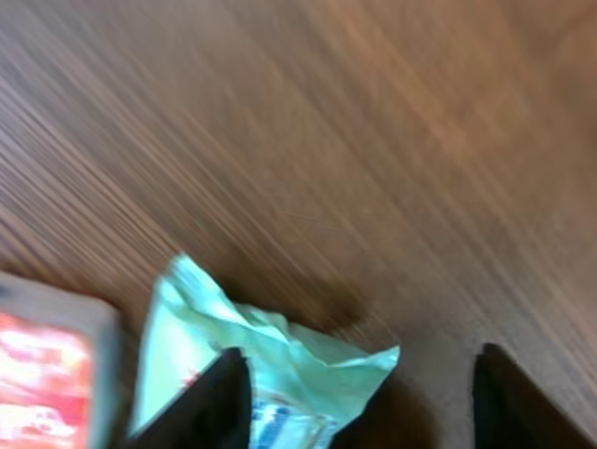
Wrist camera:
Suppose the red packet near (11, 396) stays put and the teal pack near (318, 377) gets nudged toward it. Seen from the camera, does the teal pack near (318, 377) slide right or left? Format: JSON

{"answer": "left"}

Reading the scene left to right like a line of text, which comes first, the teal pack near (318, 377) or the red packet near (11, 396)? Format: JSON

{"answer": "the red packet"}

